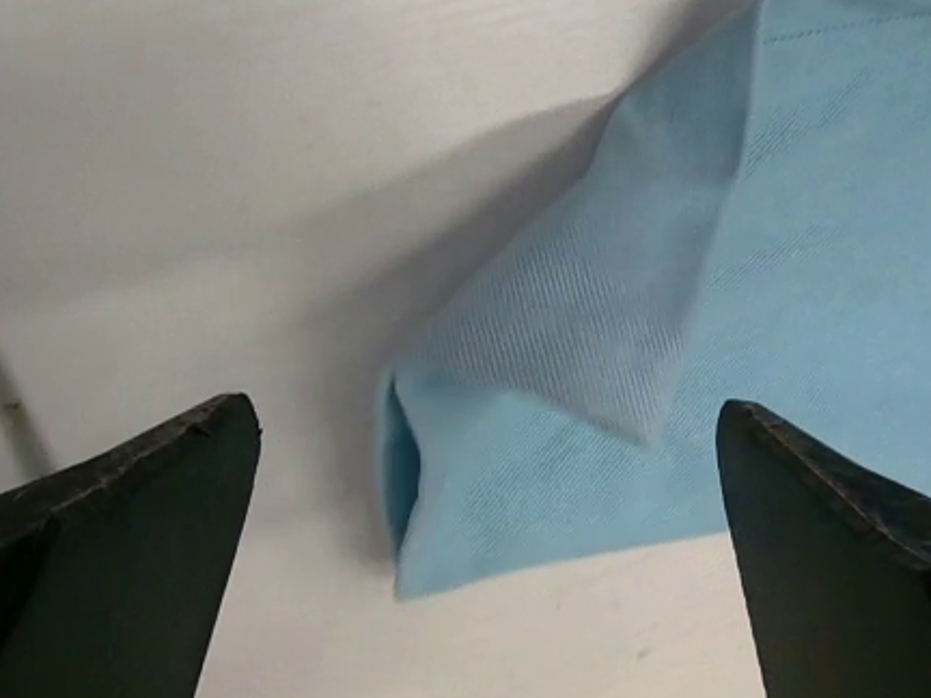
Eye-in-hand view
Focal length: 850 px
How far do the fingertips need to slide left or right to match up with the blue cloth at (906, 214), in mm? A rough figure will do.
Answer:
right 138 millimetres
How far is the blue cloth at (906, 214) in front of your fingers, counting only the direction they point, in mm? A rough figure will do.
Answer:
approx. 131 millimetres
